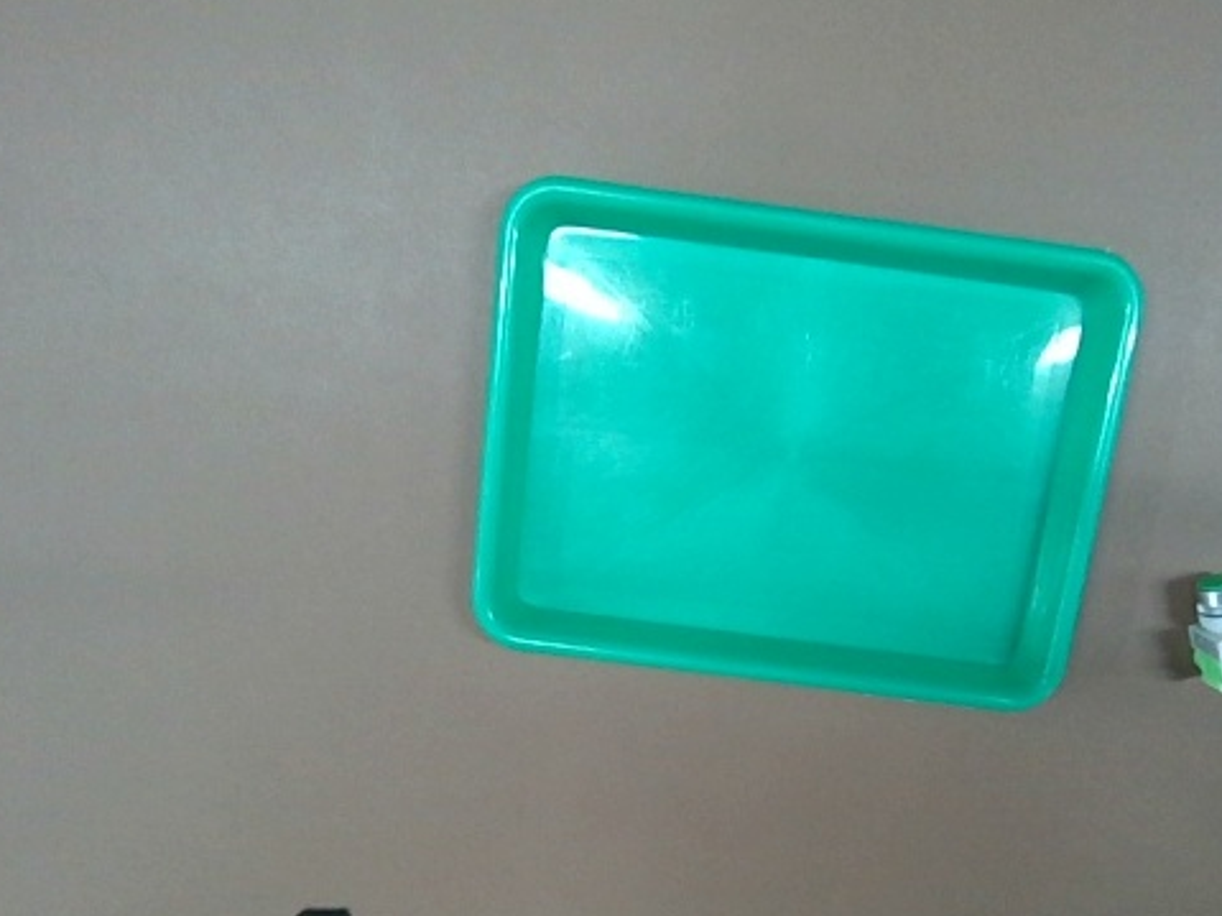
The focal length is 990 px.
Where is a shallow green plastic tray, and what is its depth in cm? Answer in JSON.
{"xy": [797, 447], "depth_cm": 55.6}
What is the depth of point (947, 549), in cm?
57.0
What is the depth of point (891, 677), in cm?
56.9
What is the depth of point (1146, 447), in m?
0.557
